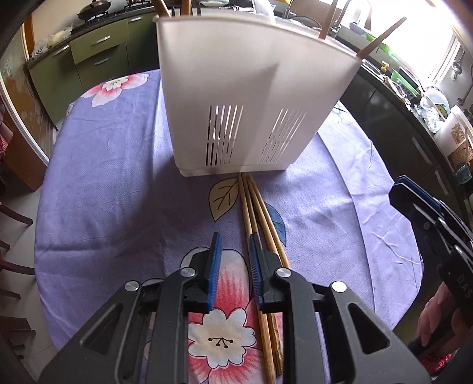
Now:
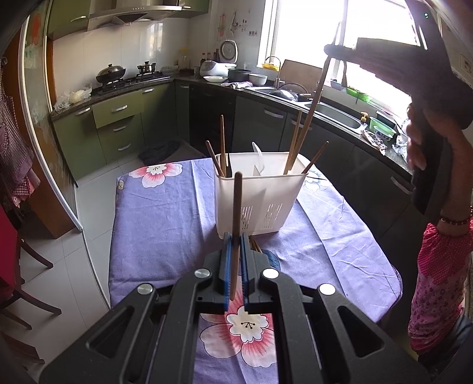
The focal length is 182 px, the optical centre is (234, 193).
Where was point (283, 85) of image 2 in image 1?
[294, 17]
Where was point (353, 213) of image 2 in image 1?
[382, 165]
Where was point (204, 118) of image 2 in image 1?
hidden
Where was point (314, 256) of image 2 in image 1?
[340, 221]
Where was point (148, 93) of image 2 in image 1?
[135, 22]
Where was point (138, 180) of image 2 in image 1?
[89, 99]
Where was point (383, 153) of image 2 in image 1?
[408, 107]
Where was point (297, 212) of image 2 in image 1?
[315, 144]
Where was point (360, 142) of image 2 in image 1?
[383, 87]
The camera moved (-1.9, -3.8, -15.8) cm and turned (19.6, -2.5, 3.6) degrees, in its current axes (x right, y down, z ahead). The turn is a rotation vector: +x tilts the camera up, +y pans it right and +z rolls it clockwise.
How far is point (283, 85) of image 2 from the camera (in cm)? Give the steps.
Same point in image 1: (294, 17)
Lens distortion: too large to triangulate
Depth by eye: about 122.6 cm
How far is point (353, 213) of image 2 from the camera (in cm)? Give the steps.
Same point in image 1: (382, 165)
Lens distortion: too large to triangulate
Depth by eye: about 42.4 cm
